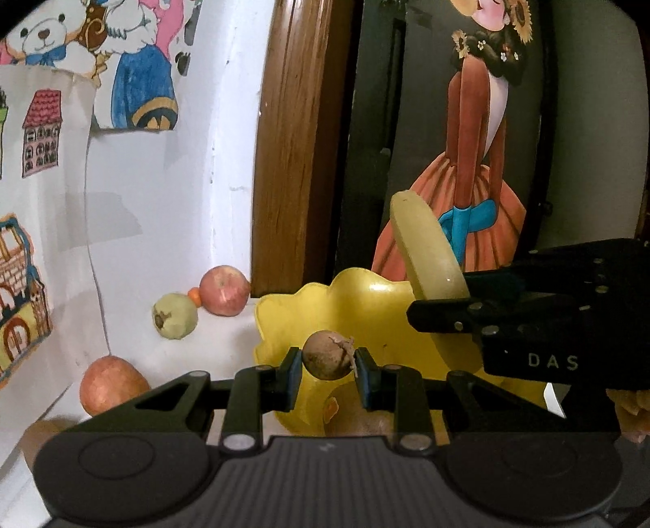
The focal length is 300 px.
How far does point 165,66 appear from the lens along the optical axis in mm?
222

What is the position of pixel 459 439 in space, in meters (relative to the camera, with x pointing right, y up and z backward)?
(0.030, -0.035, -0.057)

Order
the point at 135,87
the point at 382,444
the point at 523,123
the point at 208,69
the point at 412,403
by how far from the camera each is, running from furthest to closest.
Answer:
the point at 523,123, the point at 208,69, the point at 135,87, the point at 412,403, the point at 382,444

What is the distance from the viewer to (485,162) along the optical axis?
2.276 feet

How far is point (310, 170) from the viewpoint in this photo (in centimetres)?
37.1

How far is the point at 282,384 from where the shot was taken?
4.29 inches

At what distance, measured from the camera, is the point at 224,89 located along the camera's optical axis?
0.335 metres

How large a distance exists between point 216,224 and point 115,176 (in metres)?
0.203

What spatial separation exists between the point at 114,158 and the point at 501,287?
32.5cm

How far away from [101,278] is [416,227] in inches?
10.56

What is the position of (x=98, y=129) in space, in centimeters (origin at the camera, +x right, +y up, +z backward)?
(-19.3, 12.9, -17.4)

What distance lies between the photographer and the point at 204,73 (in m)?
0.292

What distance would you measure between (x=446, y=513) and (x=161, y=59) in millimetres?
373

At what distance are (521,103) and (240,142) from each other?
85.0cm

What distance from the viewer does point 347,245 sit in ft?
2.140

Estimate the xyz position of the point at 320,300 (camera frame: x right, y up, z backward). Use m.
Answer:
(-0.006, -0.016, -0.267)

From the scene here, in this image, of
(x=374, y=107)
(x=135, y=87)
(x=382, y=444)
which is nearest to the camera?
(x=382, y=444)

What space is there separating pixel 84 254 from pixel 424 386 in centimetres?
26.7

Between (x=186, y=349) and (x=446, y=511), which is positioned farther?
(x=186, y=349)

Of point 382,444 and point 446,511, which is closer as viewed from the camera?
point 446,511

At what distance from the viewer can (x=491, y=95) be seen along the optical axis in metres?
0.610

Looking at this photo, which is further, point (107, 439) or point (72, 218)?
point (72, 218)

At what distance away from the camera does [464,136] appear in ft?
2.087
